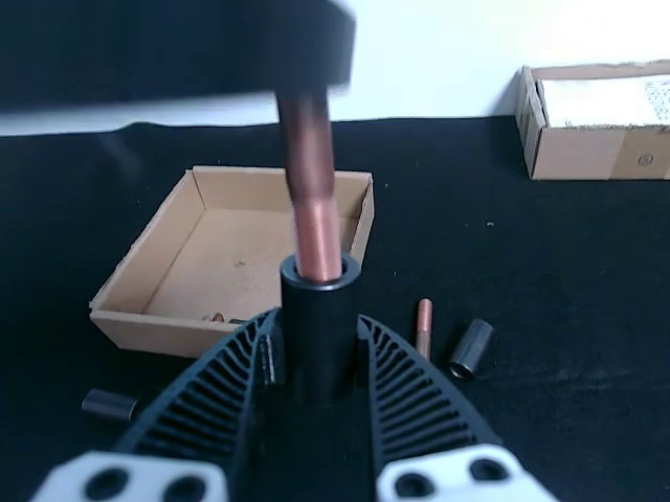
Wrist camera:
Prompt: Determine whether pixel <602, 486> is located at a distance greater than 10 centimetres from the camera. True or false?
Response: True

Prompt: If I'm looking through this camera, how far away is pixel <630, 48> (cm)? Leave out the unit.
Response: 41.4

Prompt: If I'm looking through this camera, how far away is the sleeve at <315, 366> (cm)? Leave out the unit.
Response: 11.8

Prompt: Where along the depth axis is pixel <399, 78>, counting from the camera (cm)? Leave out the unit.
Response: 46.5

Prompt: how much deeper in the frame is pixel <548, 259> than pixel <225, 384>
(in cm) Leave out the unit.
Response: 24.0

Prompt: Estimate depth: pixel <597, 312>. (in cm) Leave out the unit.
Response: 30.3

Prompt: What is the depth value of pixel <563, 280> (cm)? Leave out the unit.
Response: 32.4

